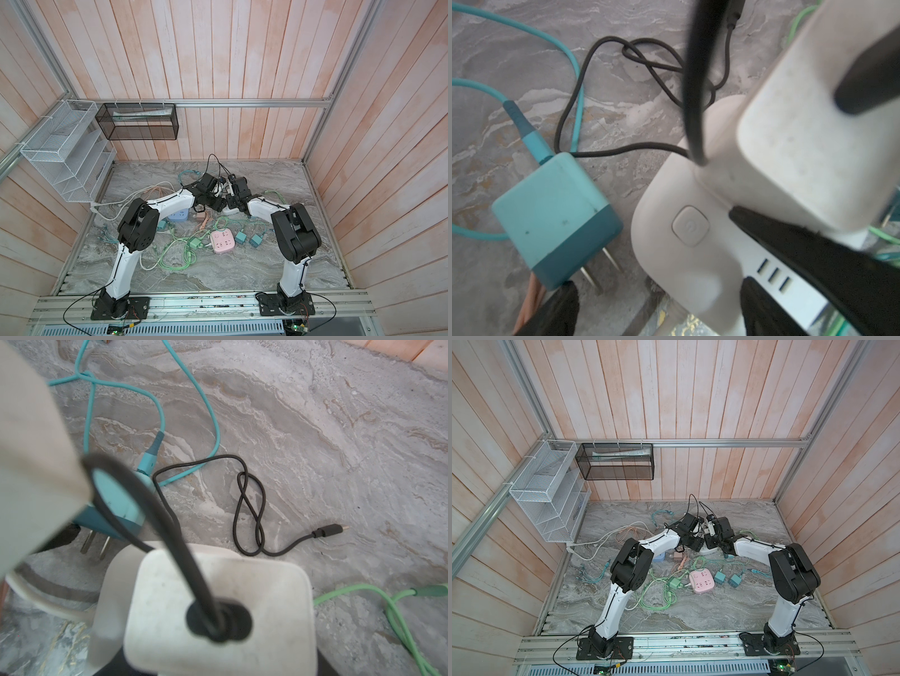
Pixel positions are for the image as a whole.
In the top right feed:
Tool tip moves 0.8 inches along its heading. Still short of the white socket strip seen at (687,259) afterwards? Nope.
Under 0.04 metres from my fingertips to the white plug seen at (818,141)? Nope.
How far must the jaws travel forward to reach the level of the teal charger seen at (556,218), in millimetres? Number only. 12
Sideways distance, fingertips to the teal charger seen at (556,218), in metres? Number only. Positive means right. -0.044
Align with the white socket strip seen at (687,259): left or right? right
